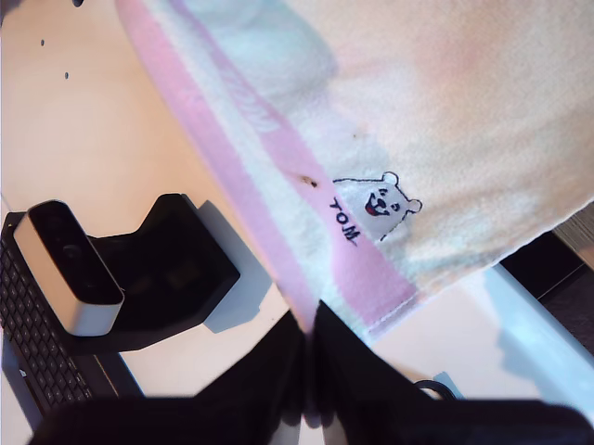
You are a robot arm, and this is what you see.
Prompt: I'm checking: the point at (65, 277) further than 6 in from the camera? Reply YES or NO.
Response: YES

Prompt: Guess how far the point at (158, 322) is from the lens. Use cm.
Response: 27.3 cm from the camera.

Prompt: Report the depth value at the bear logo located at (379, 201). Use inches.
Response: It's 7.4 in away.

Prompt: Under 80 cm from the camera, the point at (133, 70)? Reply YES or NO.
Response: YES

